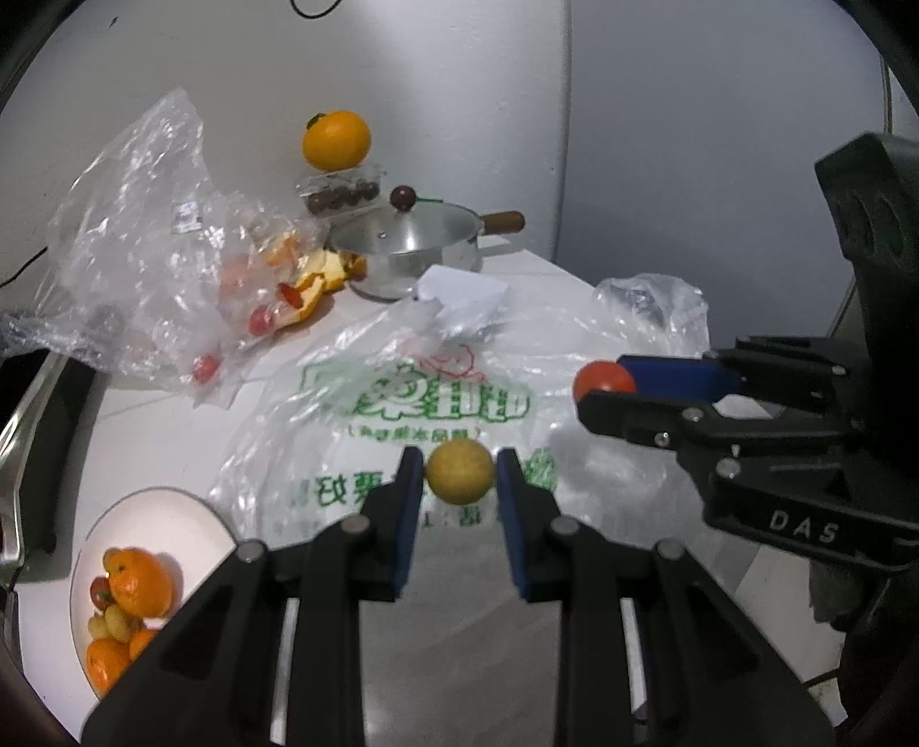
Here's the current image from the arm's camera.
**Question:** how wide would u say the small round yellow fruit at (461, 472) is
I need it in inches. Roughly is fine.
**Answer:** Approximately 1 inch

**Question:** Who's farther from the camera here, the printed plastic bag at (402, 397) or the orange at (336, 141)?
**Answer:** The orange

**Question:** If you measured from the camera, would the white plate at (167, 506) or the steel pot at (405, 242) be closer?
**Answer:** The white plate

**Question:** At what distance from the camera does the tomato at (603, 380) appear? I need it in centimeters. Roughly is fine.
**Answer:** Approximately 14 centimeters

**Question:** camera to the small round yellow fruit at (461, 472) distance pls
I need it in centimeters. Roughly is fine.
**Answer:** Approximately 12 centimeters

